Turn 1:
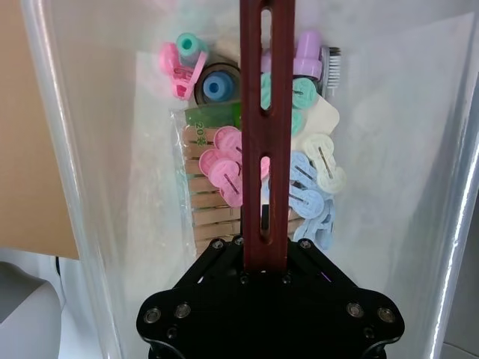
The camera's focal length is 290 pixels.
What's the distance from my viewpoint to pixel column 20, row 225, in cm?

37.5 centimetres, roughly.

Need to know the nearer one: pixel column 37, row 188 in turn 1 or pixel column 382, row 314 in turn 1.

The closer one is pixel column 382, row 314 in turn 1.

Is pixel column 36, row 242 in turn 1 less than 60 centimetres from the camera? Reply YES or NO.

YES

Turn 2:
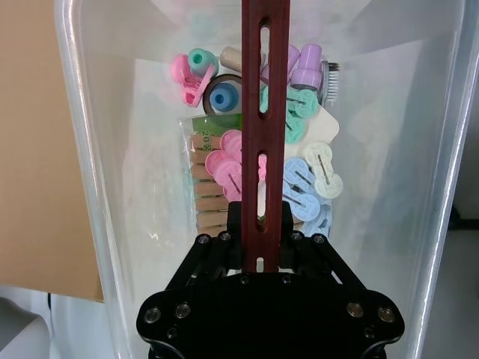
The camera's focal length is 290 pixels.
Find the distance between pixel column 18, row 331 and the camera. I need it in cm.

I'd say 43.5 centimetres.

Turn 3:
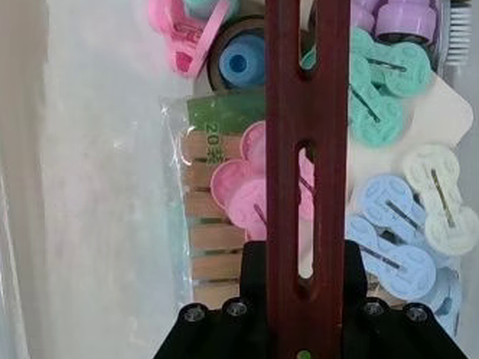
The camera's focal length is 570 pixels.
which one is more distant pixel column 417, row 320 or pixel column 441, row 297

Pixel column 441, row 297, I'd say.

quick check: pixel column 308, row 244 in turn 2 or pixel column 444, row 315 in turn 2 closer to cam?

That would be pixel column 308, row 244 in turn 2.

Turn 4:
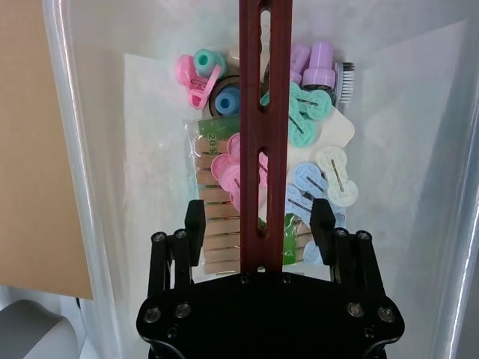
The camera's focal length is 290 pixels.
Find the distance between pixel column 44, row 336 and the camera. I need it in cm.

About 42.3 centimetres from the camera.

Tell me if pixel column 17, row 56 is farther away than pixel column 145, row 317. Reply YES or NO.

YES

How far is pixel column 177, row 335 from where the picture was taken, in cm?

I'd say 10.1 centimetres.

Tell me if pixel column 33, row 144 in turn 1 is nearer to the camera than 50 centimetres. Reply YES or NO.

YES

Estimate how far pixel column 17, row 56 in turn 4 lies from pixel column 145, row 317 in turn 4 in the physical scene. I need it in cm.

~35.9 centimetres

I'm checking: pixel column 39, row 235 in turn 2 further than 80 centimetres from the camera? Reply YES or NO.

NO

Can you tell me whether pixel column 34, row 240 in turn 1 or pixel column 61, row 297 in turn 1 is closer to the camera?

Closer: pixel column 34, row 240 in turn 1

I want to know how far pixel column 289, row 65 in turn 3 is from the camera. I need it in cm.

Estimated at 13.8 centimetres.

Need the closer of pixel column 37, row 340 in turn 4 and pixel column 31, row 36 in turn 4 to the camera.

Pretty sure it's pixel column 31, row 36 in turn 4.

